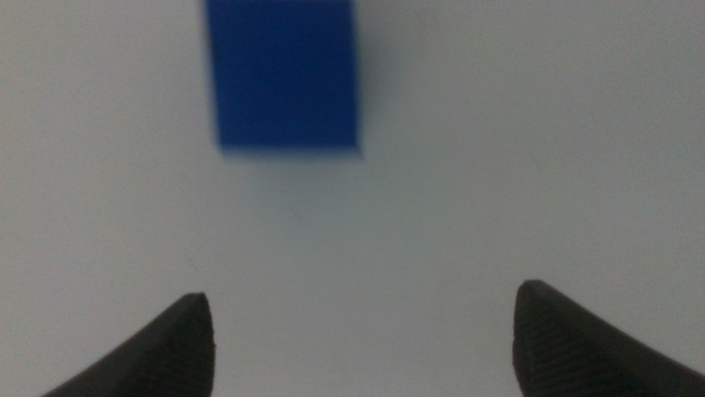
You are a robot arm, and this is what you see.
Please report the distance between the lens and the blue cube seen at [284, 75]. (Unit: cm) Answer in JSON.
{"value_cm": 16.8}
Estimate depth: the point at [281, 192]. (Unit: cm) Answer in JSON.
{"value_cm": 21.9}
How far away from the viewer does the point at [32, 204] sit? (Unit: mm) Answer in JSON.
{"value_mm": 215}
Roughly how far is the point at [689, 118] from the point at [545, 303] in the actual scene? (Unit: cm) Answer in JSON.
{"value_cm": 17.0}
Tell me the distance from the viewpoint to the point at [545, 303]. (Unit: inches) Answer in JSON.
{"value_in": 4.1}
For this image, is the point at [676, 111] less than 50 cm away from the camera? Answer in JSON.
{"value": true}
